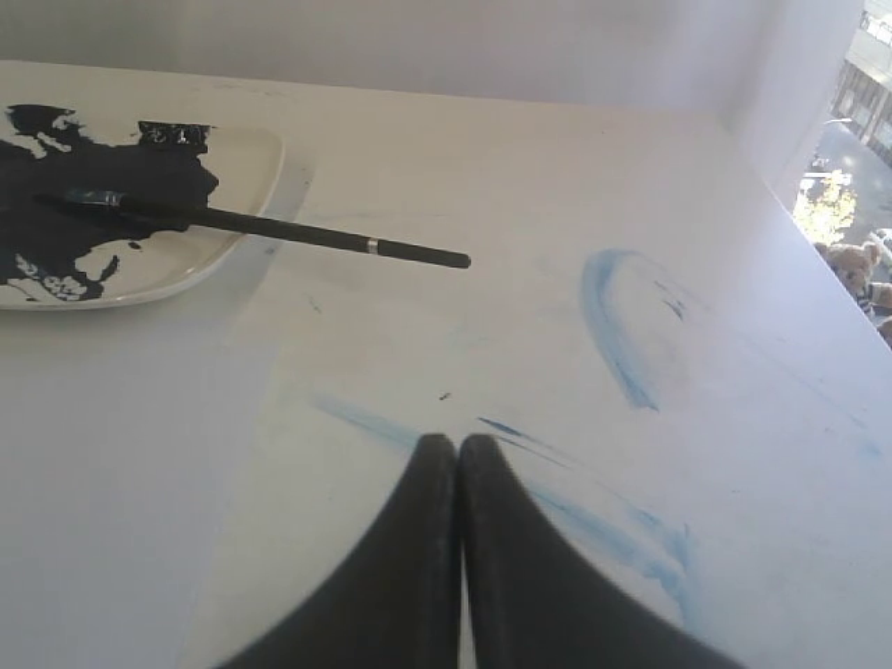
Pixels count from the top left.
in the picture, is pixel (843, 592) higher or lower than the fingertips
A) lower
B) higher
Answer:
A
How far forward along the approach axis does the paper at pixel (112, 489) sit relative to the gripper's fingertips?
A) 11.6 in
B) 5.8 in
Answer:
B
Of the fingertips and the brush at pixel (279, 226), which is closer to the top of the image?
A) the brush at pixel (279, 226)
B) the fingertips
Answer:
A
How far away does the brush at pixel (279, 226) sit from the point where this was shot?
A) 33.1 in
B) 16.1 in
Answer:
B
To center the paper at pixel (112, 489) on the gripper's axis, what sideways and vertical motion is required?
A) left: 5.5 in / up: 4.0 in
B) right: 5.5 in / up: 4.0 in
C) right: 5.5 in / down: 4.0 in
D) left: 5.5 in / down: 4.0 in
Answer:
D
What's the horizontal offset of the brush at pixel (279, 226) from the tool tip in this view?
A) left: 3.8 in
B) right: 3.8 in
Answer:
A
